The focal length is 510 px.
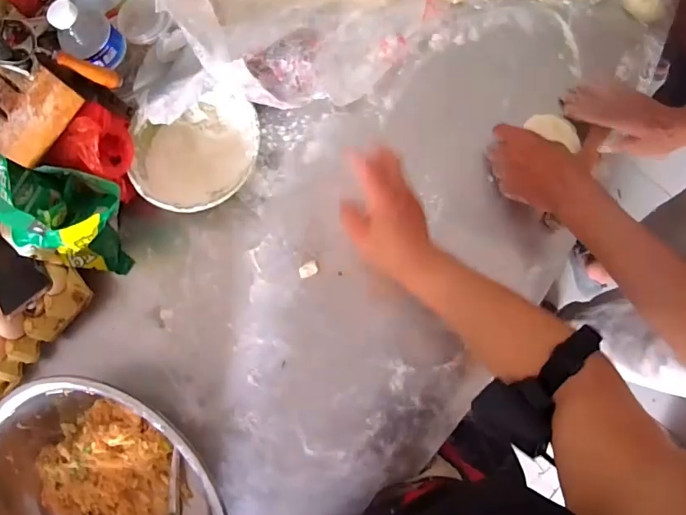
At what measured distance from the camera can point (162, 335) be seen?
2.015ft

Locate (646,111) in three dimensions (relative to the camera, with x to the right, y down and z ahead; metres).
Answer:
(0.391, -0.175, 0.541)

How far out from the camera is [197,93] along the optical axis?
532 millimetres

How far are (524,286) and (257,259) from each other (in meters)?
0.34

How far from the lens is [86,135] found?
0.49 m

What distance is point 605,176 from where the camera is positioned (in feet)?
4.96

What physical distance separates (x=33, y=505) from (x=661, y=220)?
1090 mm

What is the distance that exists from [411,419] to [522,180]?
306 mm

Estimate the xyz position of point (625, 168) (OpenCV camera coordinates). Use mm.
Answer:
(905, -264, 1414)

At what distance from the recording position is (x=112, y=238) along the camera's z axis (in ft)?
2.05

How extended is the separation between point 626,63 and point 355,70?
1.325ft

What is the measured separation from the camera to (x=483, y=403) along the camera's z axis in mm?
386

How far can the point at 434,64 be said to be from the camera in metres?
0.65

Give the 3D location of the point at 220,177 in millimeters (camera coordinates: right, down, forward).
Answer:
(-149, -97, 600)

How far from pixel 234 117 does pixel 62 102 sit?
0.21 meters

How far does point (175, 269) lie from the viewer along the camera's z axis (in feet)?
2.06

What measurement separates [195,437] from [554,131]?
620 mm

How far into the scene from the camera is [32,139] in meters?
0.45
